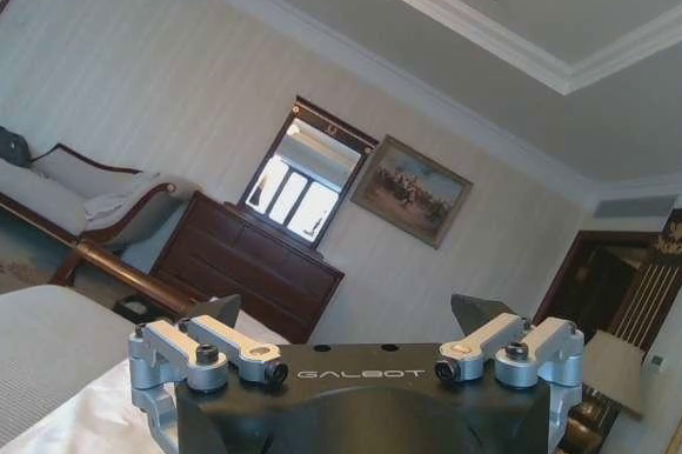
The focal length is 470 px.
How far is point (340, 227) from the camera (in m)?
3.63
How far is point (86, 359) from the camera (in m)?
1.17
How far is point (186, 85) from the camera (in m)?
3.62
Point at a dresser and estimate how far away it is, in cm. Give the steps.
Location: (219, 253)
Edge pixels: (175, 230), (322, 314)
Size in pixels = √((322 − 175)² + (314 − 230)²) = 169 px
Physical size ≈ 113.5 cm
Depth = focal length × physical size ÷ size in pixels = 470 × 113.5 ÷ 169 = 315.7 cm
